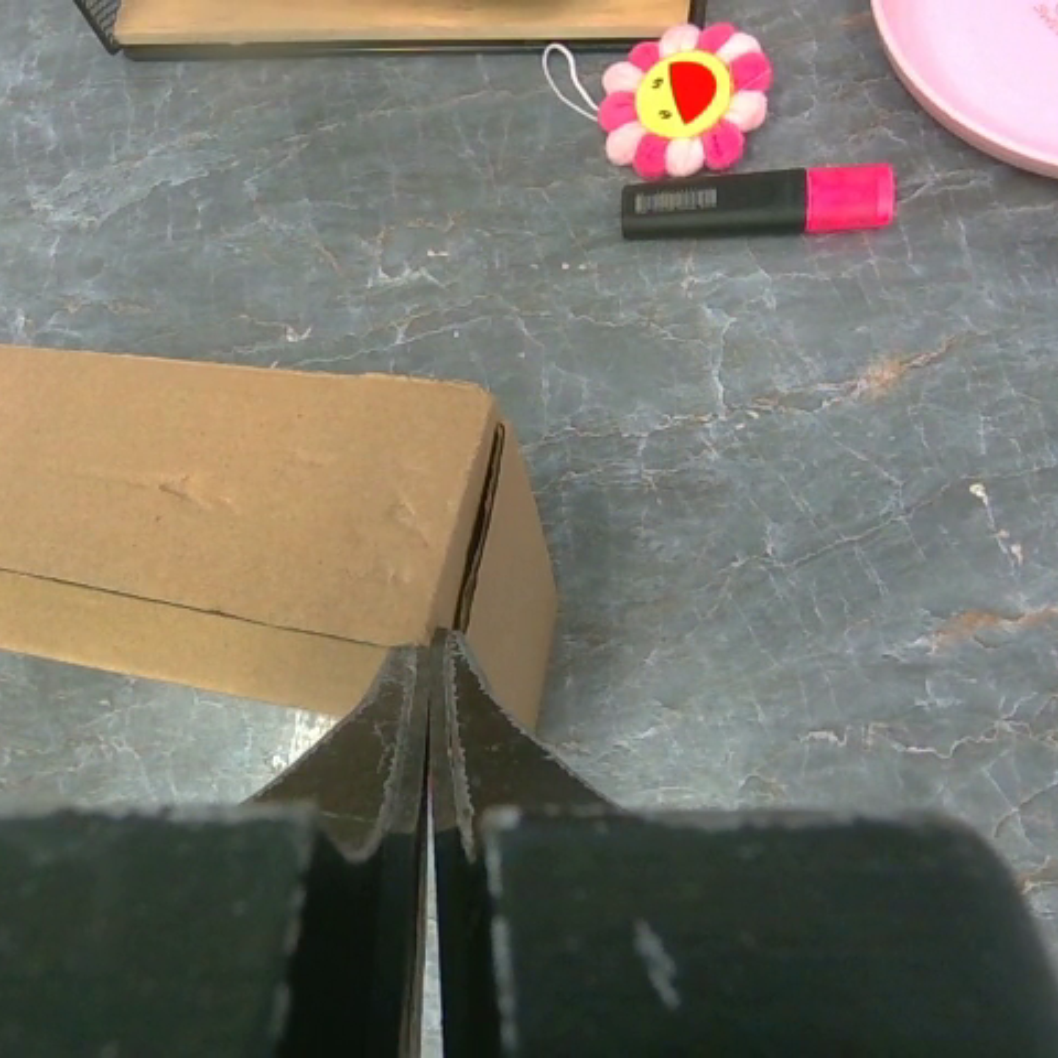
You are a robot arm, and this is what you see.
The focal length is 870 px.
- Which way, left or right in the image, would the flower charm at (684,100) be shoved if the pink marker at (847,197) were pushed straight into it?
1: right
2: left
- 2: left
- If a tracker's offset is estimated x minus true x (rightward positive), and it put the estimate on the pink marker at (847,197) when the truth was the flower charm at (684,100), is the offset positive or negative?
1: positive
2: negative
- 1: positive
